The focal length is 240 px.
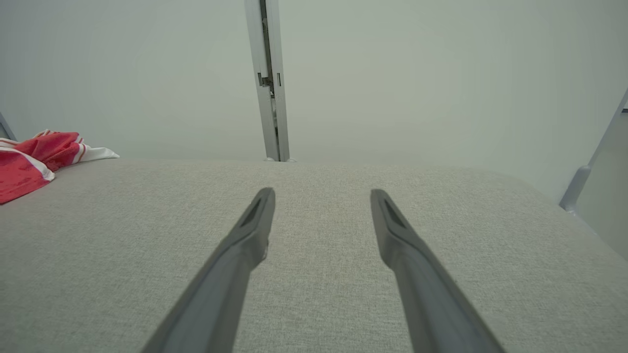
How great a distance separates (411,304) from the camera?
0.216ft

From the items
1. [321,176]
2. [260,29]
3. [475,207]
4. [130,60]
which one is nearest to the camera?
[475,207]

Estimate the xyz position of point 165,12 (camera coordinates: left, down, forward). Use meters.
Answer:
(0.391, -0.430, 0.621)

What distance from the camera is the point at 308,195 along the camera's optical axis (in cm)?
35.4

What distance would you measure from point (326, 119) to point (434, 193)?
433mm

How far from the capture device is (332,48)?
633 mm

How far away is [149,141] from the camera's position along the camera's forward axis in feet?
2.66

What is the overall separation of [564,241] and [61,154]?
0.85m

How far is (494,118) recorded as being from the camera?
67.4 centimetres

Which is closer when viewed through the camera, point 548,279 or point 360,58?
point 548,279

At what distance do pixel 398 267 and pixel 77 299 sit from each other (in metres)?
0.30

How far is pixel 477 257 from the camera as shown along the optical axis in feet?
0.83

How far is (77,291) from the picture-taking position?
225mm

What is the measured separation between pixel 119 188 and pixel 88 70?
23.52 inches

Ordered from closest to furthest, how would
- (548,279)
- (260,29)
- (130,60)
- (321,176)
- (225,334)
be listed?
(225,334) < (548,279) < (321,176) < (260,29) < (130,60)

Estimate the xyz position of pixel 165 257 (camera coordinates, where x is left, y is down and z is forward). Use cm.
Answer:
(15.9, 8.9, 25.6)

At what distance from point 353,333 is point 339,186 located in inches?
8.53

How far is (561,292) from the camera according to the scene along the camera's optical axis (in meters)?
0.21

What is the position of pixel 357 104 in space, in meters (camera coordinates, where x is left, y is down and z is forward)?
(-0.125, -0.202, 0.694)

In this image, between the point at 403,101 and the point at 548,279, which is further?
the point at 403,101

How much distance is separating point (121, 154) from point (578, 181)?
151.1 cm

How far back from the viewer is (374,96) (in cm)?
67.9

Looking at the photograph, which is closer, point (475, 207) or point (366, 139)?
point (475, 207)
